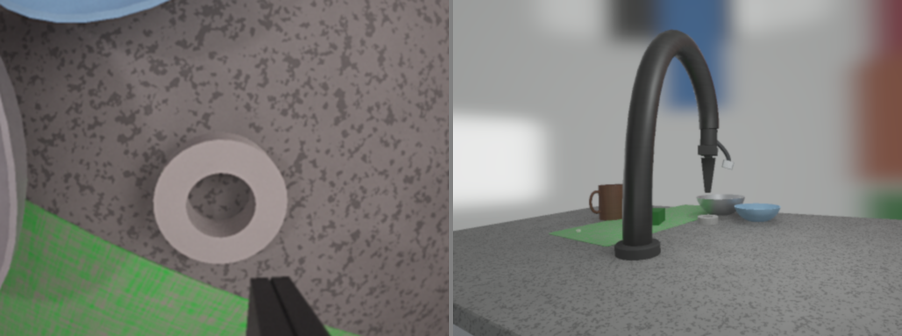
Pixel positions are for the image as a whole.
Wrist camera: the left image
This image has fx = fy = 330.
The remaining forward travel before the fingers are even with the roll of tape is 3.0 in.
